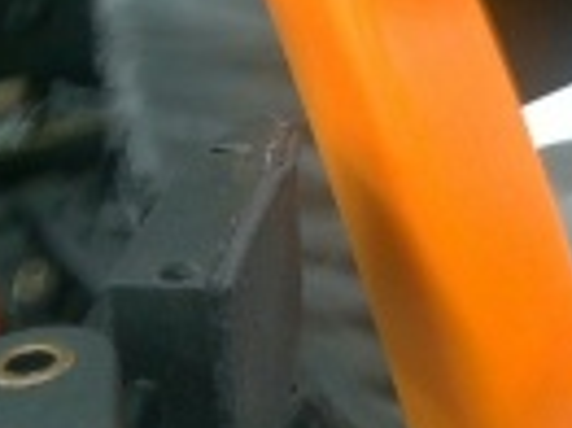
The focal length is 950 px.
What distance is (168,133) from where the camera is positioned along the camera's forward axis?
0.19m

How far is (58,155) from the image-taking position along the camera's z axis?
20.0 centimetres

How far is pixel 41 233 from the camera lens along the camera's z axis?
0.19 metres

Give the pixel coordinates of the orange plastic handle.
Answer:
(438, 224)

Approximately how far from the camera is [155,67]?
191 millimetres

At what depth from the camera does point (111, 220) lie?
0.19m

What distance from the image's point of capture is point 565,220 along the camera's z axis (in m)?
0.42
